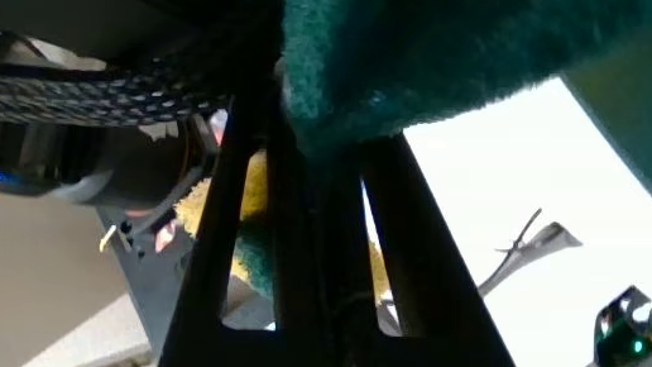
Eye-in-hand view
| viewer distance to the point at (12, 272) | 155.0 cm |
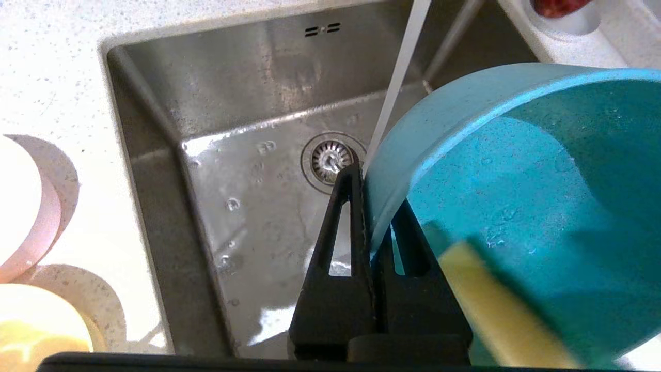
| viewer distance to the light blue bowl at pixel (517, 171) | 15.5 cm |
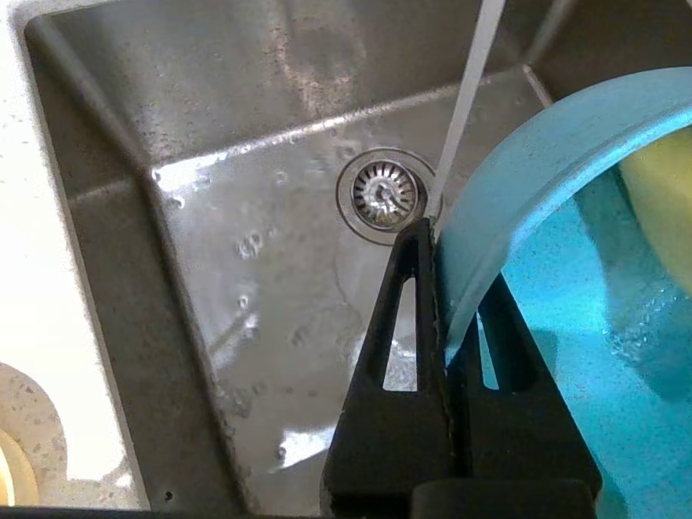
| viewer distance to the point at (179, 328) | 47.7 cm |
